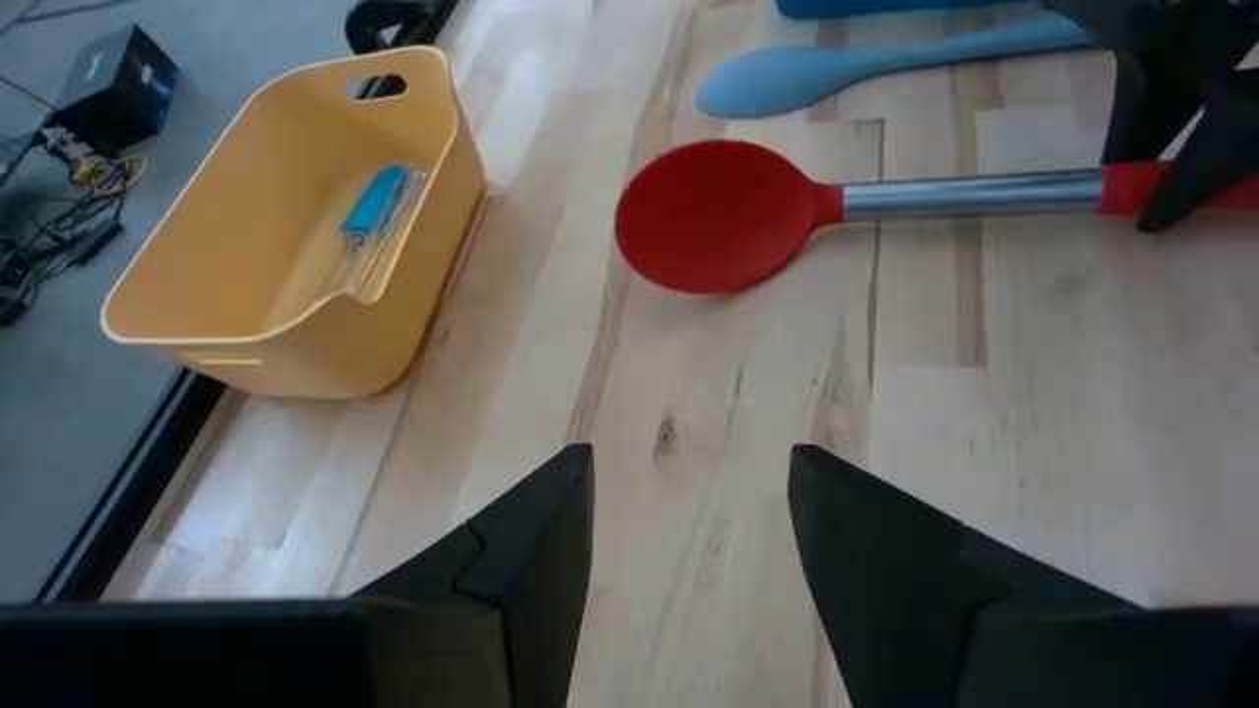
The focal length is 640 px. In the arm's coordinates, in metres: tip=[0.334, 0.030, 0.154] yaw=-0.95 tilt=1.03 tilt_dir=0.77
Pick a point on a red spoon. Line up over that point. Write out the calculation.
Red spoon: pixel (722, 209)
Spot straight below the gripper: (767, 665)
Error right in the image: about 0.007 m (measured in the arm's xy plane; from this camera angle, the point appears left of the landing spot)
Error up in the image: about 0.193 m
Image right, in the arm's axes = (cos(yaw), sin(yaw)) = (cos(-0.95), sin(-0.95)) = (0.582, -0.813)
Image up, in the arm's axes = (-sin(yaw), cos(yaw)) = (0.813, 0.582)
Move = error right * image right + error up * image up = 0.007 * (0.582, -0.813) + 0.193 * (0.813, 0.582) = (0.161, 0.107) m
Target = tip + move = (0.334, 0.030) + (0.161, 0.107) = (0.495, 0.137) m
Distance to move = sqrt(0.161^2 + 0.107^2) = 0.193 m
Lined up already (within 0.02 m)? 0.193 >= 0.02, so no
